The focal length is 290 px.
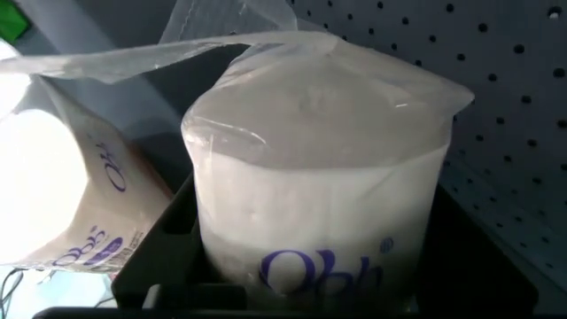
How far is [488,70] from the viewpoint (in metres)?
0.20

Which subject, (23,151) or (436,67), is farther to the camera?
(436,67)

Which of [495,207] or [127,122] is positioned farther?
[127,122]

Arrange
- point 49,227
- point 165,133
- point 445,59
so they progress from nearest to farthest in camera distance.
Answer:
point 49,227, point 445,59, point 165,133

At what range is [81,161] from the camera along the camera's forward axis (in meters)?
0.16

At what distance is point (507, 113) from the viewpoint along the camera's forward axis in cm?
21.2

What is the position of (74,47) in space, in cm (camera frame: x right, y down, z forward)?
(-30.9, -16.9, 43.9)

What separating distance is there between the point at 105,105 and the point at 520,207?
0.47 metres

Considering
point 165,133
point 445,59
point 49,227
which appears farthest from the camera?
point 165,133

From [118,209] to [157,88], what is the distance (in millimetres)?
260

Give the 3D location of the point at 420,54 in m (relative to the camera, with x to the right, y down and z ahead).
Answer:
(0.117, -0.088, 0.242)

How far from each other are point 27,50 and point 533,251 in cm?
67.3

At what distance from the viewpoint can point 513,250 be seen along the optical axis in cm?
27.5

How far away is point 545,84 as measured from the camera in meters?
0.18

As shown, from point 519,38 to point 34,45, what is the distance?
58.4 cm

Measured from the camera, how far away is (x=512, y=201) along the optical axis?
0.814 feet

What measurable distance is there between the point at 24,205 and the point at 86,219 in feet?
0.09

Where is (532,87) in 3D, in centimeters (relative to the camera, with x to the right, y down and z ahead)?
(16.5, -4.7, 18.9)

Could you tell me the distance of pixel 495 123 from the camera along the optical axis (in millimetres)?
222

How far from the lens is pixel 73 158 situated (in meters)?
0.16

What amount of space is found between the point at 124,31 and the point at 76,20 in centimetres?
8.9

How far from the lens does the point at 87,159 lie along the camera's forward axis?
0.16 meters
